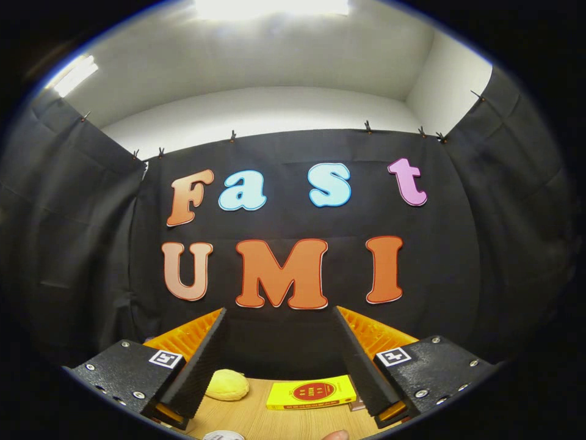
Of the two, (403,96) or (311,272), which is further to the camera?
(403,96)

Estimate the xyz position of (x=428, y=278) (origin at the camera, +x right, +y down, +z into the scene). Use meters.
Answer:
(0.574, 0.269, 0.664)

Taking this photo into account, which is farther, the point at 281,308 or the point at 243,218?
the point at 243,218

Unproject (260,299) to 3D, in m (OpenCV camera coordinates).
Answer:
(-0.122, 0.350, 0.704)

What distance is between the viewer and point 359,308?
0.66 meters

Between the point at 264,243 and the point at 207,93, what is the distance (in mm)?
2249

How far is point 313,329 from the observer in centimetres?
64.2

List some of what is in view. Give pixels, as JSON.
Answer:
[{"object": "wooden table", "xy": [262, 418]}]

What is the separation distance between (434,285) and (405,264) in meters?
0.19

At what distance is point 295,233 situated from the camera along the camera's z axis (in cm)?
79.6

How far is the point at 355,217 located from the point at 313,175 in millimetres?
290

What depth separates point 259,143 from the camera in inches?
39.80

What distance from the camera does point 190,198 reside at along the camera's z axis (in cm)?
91.6

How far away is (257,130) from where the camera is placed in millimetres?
1517

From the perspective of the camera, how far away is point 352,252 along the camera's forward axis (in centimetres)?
74.5

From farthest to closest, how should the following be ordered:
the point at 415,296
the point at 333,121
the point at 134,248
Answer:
the point at 333,121
the point at 134,248
the point at 415,296

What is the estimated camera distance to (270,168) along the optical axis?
3.057 feet

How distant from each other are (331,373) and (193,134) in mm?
2161
